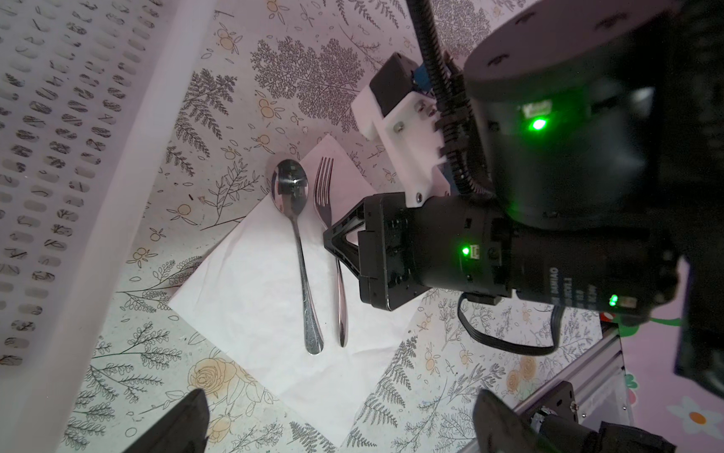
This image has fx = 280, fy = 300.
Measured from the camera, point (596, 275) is 12.2 cm away.
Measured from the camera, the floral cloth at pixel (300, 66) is 27.6 cm away.
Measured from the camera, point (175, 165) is 21.0 cm away.
